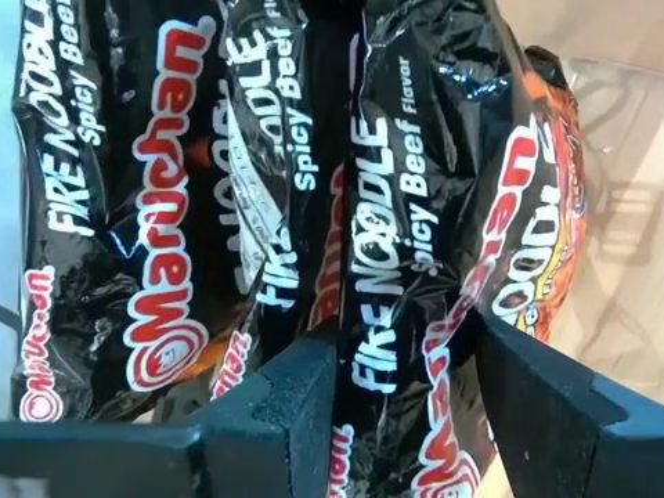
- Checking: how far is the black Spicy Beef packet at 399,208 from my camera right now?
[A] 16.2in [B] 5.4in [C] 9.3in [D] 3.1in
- D
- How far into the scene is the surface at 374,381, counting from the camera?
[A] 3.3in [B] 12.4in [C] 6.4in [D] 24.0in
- A
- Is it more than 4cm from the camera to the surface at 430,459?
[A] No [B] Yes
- B
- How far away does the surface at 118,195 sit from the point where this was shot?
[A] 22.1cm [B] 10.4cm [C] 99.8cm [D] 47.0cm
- B
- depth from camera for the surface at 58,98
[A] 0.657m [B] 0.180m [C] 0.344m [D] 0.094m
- D
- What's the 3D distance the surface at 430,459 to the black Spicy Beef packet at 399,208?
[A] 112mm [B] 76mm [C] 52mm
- C
